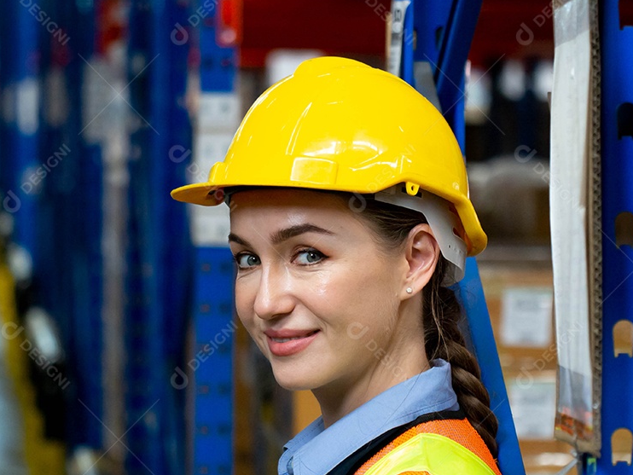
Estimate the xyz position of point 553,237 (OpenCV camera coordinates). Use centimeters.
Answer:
(32, 0, 151)

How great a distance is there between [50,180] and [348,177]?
7.49m

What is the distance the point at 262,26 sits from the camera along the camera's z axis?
13.6 ft

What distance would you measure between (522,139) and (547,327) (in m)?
5.84

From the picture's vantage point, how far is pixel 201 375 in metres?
3.56

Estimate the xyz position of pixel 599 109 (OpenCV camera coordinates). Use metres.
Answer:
(0.36, -0.16, 1.43)

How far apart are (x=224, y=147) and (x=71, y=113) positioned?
12.6ft

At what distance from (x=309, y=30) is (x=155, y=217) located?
922 mm

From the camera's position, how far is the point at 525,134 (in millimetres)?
9381

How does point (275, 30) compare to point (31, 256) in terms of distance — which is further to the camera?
point (31, 256)

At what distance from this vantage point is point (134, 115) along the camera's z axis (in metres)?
4.84

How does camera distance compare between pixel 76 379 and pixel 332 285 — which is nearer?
pixel 332 285

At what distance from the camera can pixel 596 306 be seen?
1.42 m

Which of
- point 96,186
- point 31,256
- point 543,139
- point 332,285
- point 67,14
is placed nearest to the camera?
point 332,285

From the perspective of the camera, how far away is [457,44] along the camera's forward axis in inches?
85.1

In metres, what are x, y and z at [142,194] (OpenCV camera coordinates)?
(-0.72, -0.18, 4.58)

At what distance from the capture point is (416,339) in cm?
171

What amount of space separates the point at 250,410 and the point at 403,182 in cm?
522

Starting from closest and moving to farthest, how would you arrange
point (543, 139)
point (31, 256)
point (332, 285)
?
1. point (332, 285)
2. point (543, 139)
3. point (31, 256)

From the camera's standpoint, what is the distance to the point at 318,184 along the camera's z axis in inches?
61.4

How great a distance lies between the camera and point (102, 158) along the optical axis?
6137 millimetres

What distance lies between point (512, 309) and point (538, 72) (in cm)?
737

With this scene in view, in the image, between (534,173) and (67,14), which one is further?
(67,14)
